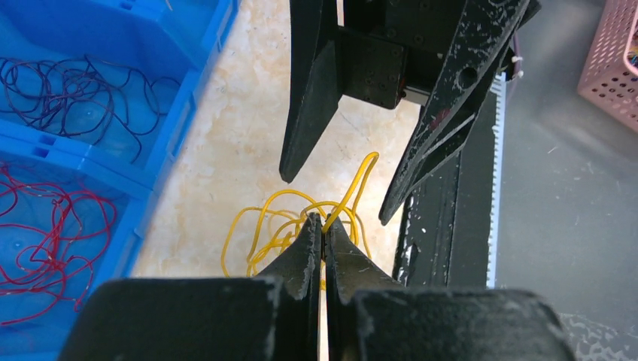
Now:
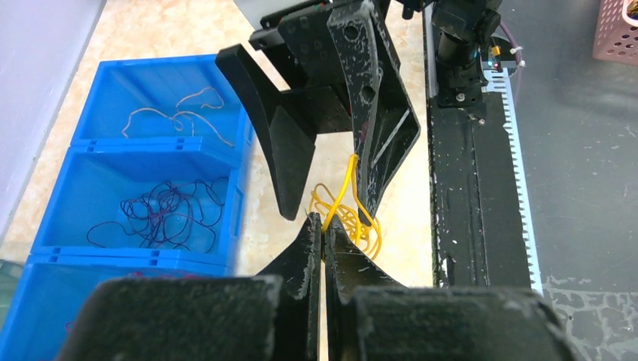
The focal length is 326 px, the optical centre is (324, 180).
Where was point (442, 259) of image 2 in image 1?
[407, 246]
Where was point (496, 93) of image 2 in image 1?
[492, 94]
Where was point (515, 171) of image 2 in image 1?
[494, 175]
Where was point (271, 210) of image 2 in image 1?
[224, 140]
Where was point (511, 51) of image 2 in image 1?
[513, 58]
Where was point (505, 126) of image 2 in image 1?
[494, 129]
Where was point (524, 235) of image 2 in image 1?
[489, 240]
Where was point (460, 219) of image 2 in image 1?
[433, 208]
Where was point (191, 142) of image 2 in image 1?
[146, 6]
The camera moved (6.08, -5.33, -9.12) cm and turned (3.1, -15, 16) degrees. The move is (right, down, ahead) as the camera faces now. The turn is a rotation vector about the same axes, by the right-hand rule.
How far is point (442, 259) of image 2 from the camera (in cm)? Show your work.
Same point in image 1: (407, 246)
Lens distortion: small
Corrected for the turn = (407, 246) rotated by (-3.1, 15, -16) degrees = (528, 232)
Disparity in x = 528 − 442 = 86 px
Pixels from centre = 528 − 324 = 204 px
Depth = (focal length × move right − pixels from centre × move ahead) ÷ disparity = (326 × 6.08 − 204 × (-9.12)) ÷ 86 = (1982.08 − (-1860.48)) ÷ 86 = 3842.56 ÷ 86 = 44.7 cm
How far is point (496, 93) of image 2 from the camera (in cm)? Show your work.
Same point in image 1: (492, 94)
Lens distortion: small
Corrected for the turn = (492, 94) rotated by (-3.1, 15, -16) degrees = (578, 36)
Disparity in x = 578 − 496 = 82 px
Pixels from centre = 578 − 324 = 254 px
Depth = (focal length × move right − pixels from centre × move ahead) ÷ disparity = (326 × 6.08 − 254 × (-9.12)) ÷ 82 = (1982.08 − (-2316.48)) ÷ 82 = 4298.56 ÷ 82 = 52.4 cm
